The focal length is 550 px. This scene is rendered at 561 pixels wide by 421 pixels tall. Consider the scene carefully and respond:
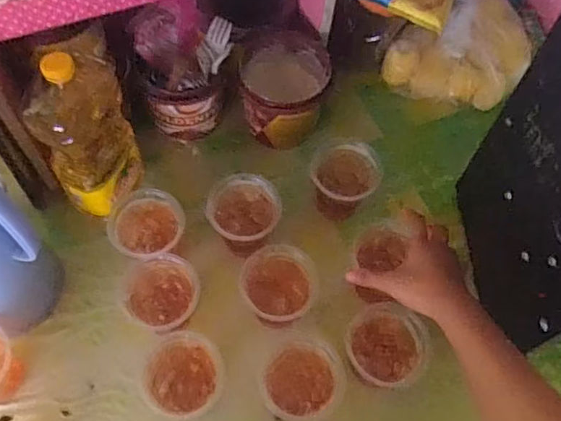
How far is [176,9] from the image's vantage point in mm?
714

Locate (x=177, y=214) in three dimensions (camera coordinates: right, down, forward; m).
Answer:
(-0.124, 0.005, 0.657)

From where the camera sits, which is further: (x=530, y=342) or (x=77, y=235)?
(x=77, y=235)

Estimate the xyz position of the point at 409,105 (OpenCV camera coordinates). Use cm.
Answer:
(19.9, -16.3, 85.3)

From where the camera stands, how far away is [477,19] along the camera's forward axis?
850mm

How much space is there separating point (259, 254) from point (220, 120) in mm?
284

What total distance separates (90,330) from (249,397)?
21.6cm

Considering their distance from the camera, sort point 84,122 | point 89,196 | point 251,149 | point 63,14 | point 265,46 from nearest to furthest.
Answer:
point 63,14 < point 84,122 < point 89,196 < point 265,46 < point 251,149

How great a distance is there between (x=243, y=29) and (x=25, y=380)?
0.538 meters

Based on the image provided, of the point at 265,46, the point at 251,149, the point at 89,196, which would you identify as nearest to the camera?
the point at 89,196

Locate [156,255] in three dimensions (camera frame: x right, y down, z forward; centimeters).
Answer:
(-14.4, 5.2, 63.4)

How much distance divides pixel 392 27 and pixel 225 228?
0.421 m

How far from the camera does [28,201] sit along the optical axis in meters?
0.733

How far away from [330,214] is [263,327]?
0.190 meters

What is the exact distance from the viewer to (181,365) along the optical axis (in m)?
0.584

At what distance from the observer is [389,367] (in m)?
0.611

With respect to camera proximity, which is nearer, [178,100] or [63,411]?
[63,411]

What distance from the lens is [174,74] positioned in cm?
70.3

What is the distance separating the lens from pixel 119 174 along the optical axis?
69.6 centimetres

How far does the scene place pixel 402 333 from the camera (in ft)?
2.034

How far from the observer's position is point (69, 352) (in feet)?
2.196

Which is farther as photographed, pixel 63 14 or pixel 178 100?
pixel 178 100

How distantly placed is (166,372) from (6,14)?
392 millimetres
